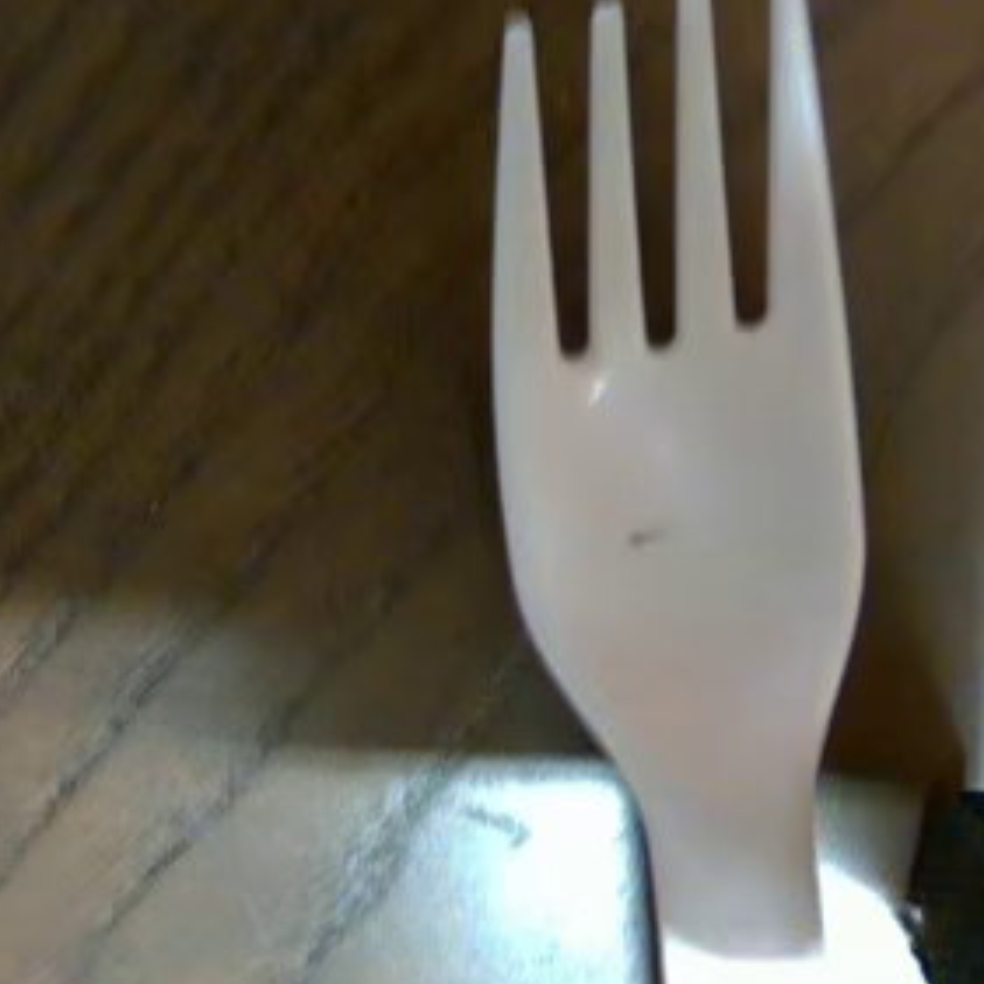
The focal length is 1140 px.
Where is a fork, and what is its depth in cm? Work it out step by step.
Location: (677, 446)
Opposite edges: (505, 502), (857, 471)
Size in the image = sqrt((857 - 505)**2 + (502 - 471)**2) = 353 px
Actual size ~ 2.4 cm
Depth = focal length * actual size / size in the image = 1140 * 2.4 / 353 = 7.8 cm
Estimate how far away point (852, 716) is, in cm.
8.9
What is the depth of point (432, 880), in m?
0.095
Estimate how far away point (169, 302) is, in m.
0.081
